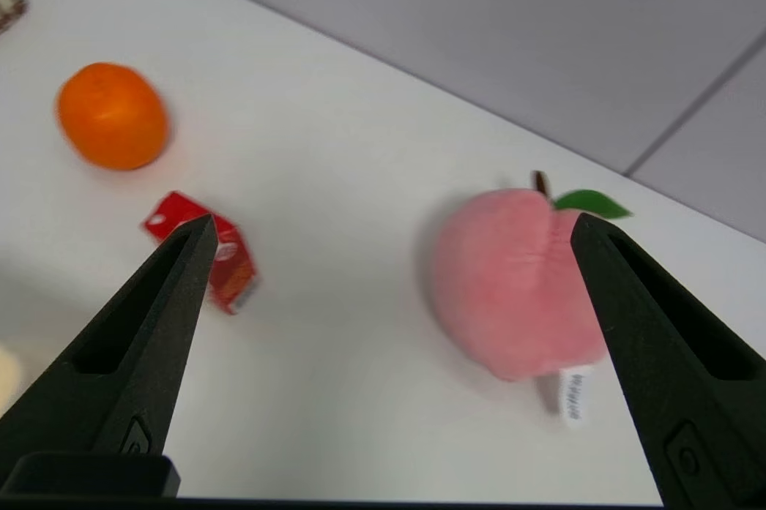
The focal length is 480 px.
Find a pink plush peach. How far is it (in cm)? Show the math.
Location: (512, 304)
Opposite edges: (494, 192), (529, 377)
Span in the image = sqrt((529 - 494)**2 + (377 - 192)**2) = 188 px
Real span ~ 11.2 cm
Depth = focal length * real span / span in the image = 480 * 11.2 / 188 = 28.6 cm
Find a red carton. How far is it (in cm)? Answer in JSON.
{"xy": [232, 280], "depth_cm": 30.3}
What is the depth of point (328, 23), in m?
0.440
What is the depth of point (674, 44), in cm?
29.1
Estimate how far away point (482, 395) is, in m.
0.320
